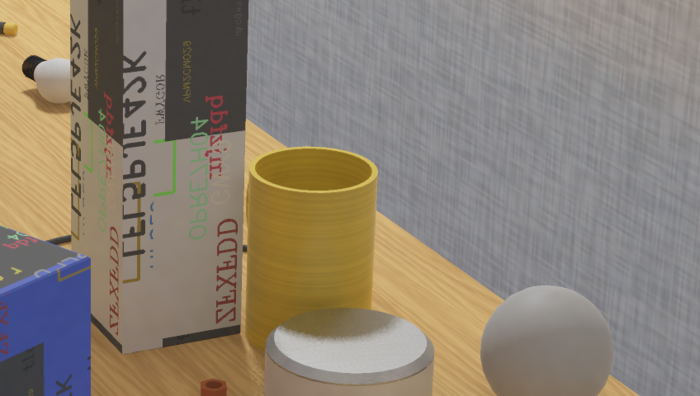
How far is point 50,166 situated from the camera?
146.8 centimetres

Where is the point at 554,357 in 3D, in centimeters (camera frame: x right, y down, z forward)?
(10.0, 7.8, 113.0)

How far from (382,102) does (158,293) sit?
26.26 inches

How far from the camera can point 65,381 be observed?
0.940 m

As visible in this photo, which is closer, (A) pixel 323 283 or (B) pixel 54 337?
(B) pixel 54 337

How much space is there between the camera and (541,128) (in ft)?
5.425

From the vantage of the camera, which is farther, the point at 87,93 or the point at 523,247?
the point at 523,247

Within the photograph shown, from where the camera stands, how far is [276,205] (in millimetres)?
1193

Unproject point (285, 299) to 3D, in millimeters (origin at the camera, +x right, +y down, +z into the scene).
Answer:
(-34, 53, 1209)

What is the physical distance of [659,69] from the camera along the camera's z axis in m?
1.517

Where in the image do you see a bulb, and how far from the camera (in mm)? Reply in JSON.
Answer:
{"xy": [49, 77], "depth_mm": 1559}

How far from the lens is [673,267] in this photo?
1537 millimetres

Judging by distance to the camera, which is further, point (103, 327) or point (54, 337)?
point (103, 327)

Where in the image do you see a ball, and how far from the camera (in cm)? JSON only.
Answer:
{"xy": [546, 345], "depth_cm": 113.0}

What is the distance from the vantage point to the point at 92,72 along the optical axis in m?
1.197

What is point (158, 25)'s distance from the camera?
115.9cm

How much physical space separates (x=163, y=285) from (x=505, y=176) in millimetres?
541

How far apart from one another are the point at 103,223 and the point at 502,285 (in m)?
0.576

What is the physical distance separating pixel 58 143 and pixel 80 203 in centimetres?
27.1
